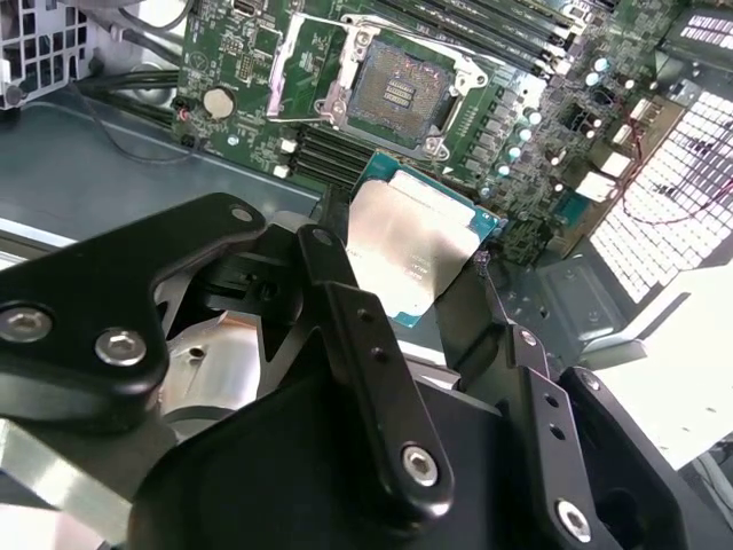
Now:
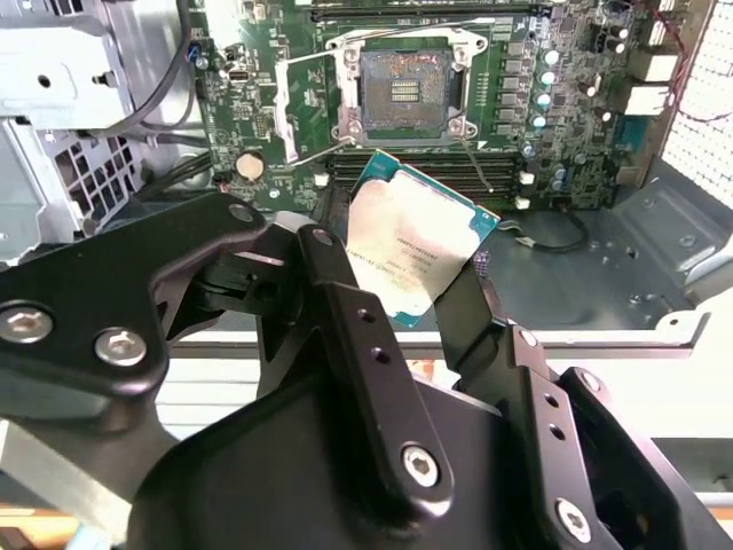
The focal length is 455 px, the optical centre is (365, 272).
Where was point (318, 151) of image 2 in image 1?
[295, 117]
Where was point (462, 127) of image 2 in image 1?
[436, 148]
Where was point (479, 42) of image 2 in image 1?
[480, 78]
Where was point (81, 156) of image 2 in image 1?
[31, 13]
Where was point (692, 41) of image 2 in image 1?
[646, 153]
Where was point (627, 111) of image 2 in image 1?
[577, 189]
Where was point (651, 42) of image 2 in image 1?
[614, 140]
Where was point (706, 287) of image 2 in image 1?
[599, 359]
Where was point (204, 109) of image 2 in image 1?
[191, 25]
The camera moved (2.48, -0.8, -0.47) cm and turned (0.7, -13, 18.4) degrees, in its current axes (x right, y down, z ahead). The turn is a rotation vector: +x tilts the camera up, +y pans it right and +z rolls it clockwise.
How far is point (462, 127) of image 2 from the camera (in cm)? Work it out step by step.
Match in image 1: (436, 148)
Lens distortion: small
Corrected for the turn = (436, 148) rotated by (-0.7, 13, -18.4) degrees = (500, 114)
Shift in x = 500 - 462 = 38 px
Pixels from centre = 500 - 365 = 135 px
Depth = (focal length * move right - pixels from centre * move ahead) / shift = (455 * 2.48 - 135 * (-0.47)) / 38 = (1128.4 - (-63.45)) / 38 = 1191.85 / 38 = 31.4 cm
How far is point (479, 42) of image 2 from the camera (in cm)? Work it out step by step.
Match in image 1: (480, 78)
Lens distortion: small
Corrected for the turn = (480, 78) rotated by (-0.7, 13, -18.4) degrees = (522, 26)
Shift in x = 522 - 479 = 43 px
Pixels from centre = 522 - 365 = 157 px
Depth = (focal length * move right - pixels from centre * move ahead) / shift = (455 * 2.48 - 157 * (-0.47)) / 43 = (1128.4 - (-73.79)) / 43 = 1202.19 / 43 = 28.0 cm
